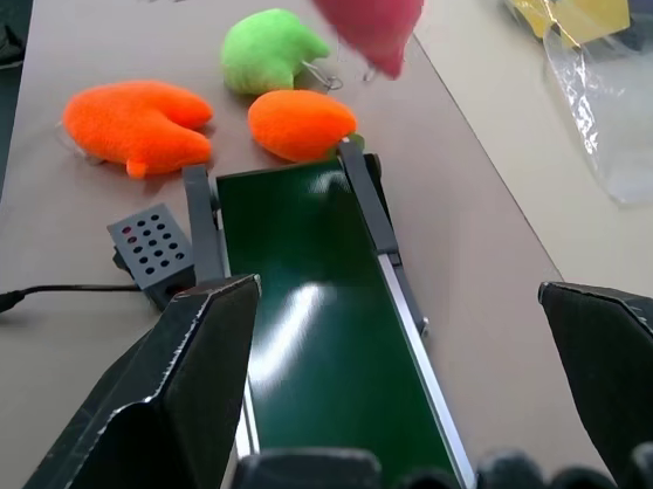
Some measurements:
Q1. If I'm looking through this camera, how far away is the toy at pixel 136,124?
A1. 323 mm

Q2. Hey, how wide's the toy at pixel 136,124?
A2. 84 mm

